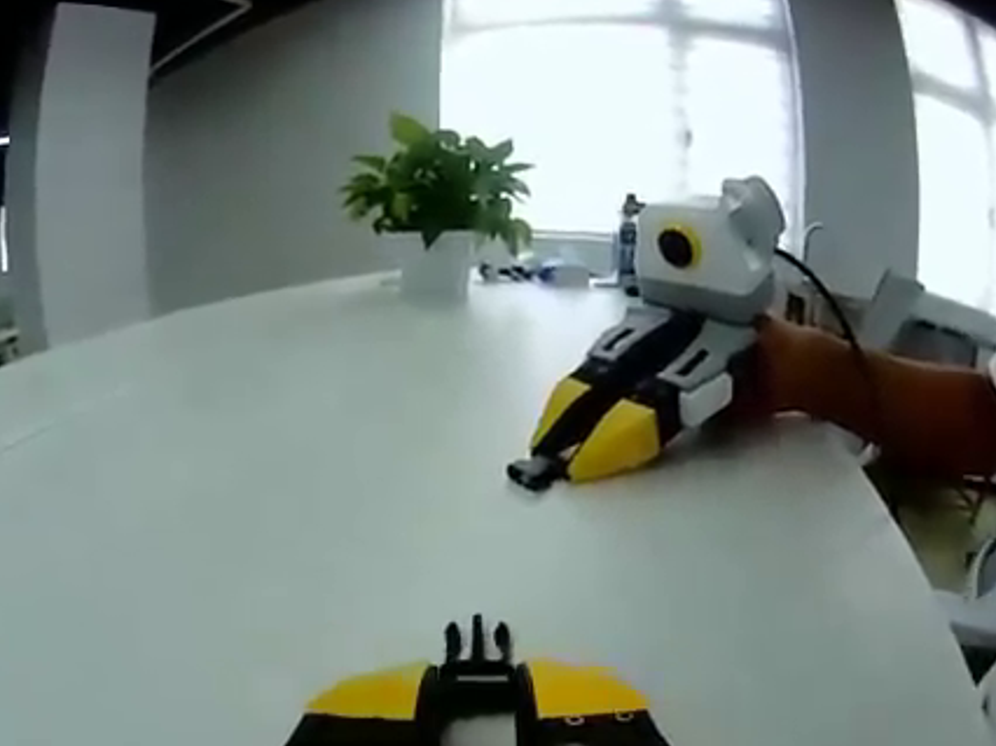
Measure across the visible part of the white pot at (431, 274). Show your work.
True size: about 14.0 cm
Opposite edges: (396, 266), (471, 266)
Size in the image = 471 - 396 = 75 px
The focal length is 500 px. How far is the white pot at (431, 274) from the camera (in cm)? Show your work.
Depth = focal length * true size / size in the image = 500 * 14.0 / 75 = 93.3 cm
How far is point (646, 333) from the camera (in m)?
0.277
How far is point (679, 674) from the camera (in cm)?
12.5
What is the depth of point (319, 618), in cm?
15.2
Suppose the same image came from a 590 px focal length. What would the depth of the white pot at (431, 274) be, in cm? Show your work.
Depth = focal length * true size / size in the image = 590 * 14.0 / 75 = 110.1 cm
